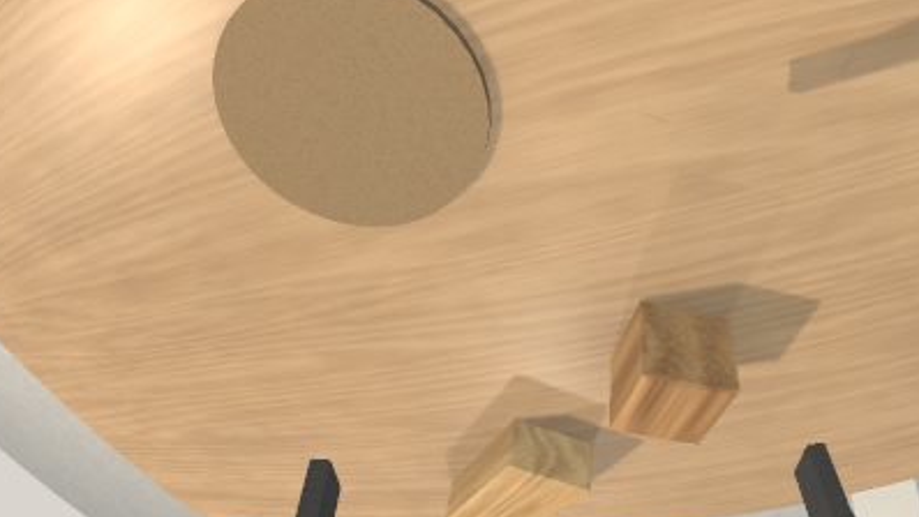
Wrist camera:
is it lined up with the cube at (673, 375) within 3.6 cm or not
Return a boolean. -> false
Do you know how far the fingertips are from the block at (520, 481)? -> 19.0 cm
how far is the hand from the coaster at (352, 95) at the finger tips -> 13.8 cm
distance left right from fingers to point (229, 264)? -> left 14.2 cm
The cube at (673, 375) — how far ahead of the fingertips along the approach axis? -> 7.9 cm
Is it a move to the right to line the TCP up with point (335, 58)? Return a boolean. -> false
